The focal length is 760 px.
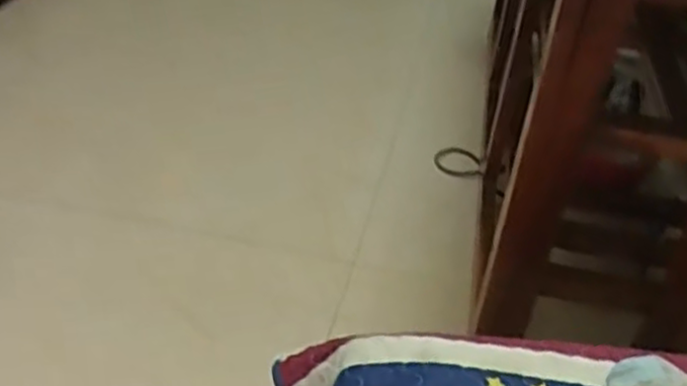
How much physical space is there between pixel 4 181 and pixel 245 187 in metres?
0.521

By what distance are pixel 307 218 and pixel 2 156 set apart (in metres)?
0.730

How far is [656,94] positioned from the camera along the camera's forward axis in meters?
1.635

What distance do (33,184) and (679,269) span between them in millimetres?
1341

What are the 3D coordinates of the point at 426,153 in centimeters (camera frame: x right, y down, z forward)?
(18.2, -8.5, 165.5)

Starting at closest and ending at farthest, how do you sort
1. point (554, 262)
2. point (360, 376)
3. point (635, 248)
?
point (360, 376) < point (554, 262) < point (635, 248)

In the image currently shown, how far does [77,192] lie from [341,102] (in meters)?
0.686

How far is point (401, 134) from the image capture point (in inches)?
65.29

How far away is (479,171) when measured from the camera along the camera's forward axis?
1675 millimetres

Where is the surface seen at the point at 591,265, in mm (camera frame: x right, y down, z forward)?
(371, 108, 1115)

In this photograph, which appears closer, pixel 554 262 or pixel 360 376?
pixel 360 376

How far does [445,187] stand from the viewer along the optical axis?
1597 mm

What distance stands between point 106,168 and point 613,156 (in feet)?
3.780

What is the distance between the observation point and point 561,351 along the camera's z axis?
25.48 inches

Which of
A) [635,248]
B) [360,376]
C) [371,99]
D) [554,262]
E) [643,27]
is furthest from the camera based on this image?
[371,99]

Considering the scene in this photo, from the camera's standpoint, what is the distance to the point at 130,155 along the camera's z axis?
69.58 inches

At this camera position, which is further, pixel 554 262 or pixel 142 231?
pixel 142 231

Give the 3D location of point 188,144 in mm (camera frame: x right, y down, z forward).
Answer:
(-344, -106, 1708)

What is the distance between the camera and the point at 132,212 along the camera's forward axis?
4.956 feet

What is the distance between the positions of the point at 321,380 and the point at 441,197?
36.41 inches

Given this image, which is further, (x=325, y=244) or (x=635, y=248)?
(x=325, y=244)

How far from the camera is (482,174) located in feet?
5.440

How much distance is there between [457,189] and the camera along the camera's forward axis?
1600mm
